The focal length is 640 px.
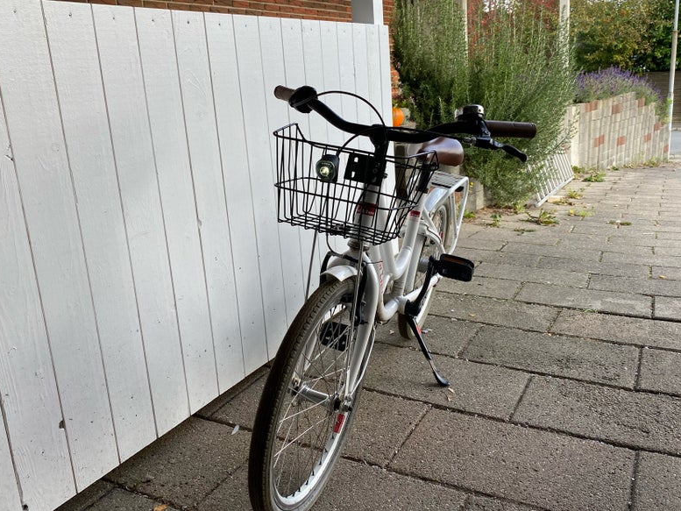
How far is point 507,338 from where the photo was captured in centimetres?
316

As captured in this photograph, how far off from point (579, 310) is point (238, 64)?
87.3 inches

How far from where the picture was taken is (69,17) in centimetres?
185

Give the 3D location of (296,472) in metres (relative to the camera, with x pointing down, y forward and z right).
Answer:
(0.72, 2.14, -0.14)

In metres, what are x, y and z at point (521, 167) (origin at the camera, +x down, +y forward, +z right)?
(-0.81, 5.93, 1.68)

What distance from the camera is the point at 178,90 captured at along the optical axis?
2248 millimetres

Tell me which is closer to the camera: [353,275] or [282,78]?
[353,275]

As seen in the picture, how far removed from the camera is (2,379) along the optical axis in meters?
1.72

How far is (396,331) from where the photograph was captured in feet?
11.0

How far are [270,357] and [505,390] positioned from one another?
3.38ft

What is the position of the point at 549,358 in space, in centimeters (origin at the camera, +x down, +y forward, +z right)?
(47, 292, 95)

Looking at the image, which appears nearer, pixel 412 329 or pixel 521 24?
pixel 412 329

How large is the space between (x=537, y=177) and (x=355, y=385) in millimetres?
4467

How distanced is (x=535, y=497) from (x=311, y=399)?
2.48 feet

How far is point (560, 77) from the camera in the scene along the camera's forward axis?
6.03 metres

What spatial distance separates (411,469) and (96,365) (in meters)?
1.08

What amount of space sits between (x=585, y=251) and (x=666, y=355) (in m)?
1.88

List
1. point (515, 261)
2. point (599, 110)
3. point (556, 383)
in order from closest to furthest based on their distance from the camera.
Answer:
point (556, 383), point (515, 261), point (599, 110)

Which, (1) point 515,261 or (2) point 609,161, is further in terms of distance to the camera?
(2) point 609,161

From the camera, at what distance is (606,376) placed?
8.97 feet

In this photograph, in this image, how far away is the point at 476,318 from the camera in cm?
344

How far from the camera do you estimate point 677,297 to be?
142 inches

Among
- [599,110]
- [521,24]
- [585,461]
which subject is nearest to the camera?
[585,461]
